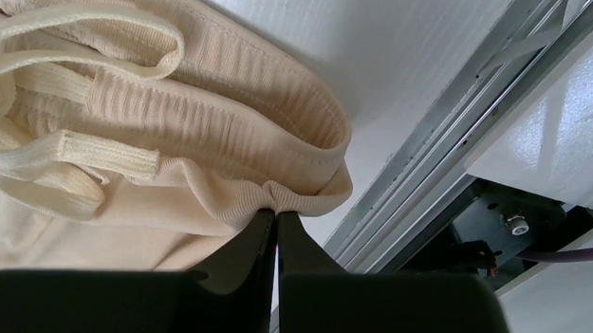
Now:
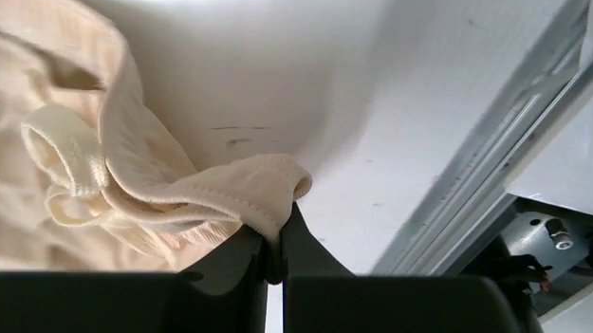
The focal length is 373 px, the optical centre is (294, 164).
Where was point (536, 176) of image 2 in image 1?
[500, 156]
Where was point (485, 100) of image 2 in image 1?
[456, 62]
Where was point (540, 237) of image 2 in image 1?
[493, 222]
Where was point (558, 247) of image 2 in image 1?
[513, 232]
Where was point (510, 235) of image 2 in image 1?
[464, 220]
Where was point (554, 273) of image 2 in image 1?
[503, 258]
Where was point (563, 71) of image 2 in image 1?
[539, 33]
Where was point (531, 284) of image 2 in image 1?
[479, 270]
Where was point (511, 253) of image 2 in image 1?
[463, 239]
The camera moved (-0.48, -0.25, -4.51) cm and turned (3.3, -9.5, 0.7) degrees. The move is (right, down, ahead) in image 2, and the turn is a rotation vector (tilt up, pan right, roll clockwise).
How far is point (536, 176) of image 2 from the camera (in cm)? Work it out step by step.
Match in image 1: (500, 156)
Lens distortion: small
With the camera's turn undone = (500, 156) rotated by (-3.3, 9.5, -0.7) degrees = (590, 175)
Shift in x = 590 - 536 = 54 px
Pixels from centre = 590 - 294 = 296 px
Depth = (focal length * move right - pixels from centre * move ahead) / shift = (373 * (-0.48) - 296 * (-4.51)) / 54 = (-179.04 - (-1334.96)) / 54 = 1155.92 / 54 = 21.4 cm
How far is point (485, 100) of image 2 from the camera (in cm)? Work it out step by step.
Match in image 1: (456, 62)
Lens distortion: small
With the camera's turn undone = (456, 62) rotated by (-3.3, 9.5, -0.7) degrees = (532, 74)
Shift in x = 532 - 485 = 47 px
Pixels from centre = 532 - 294 = 238 px
Depth = (focal length * move right - pixels from centre * move ahead) / shift = (373 * (-0.48) - 238 * (-4.51)) / 47 = (-179.04 - (-1073.38)) / 47 = 894.34 / 47 = 19.0 cm
